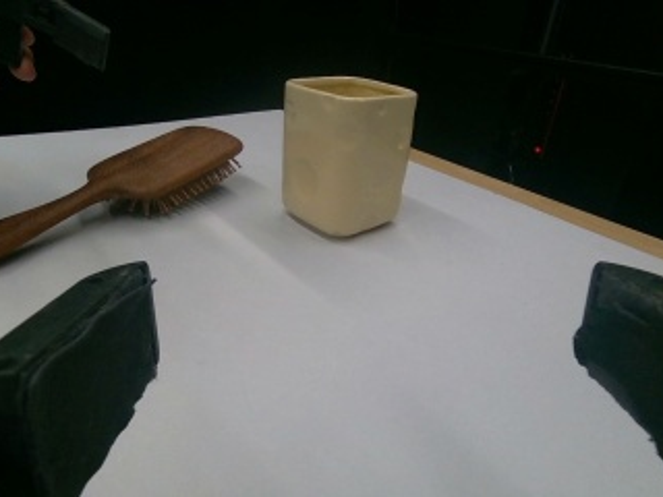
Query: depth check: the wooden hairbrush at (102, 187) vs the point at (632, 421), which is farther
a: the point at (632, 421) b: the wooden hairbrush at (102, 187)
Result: b
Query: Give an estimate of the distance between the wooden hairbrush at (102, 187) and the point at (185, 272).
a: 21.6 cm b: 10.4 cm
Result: b
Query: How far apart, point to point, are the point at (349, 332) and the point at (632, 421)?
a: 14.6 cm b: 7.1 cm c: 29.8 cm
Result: a
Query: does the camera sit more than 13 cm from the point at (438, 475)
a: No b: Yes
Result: b
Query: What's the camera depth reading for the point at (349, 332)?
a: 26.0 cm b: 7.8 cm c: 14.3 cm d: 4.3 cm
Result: a
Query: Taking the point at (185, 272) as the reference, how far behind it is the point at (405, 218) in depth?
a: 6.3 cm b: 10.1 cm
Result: b
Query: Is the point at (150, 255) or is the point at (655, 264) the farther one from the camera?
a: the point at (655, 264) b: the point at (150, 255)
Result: a
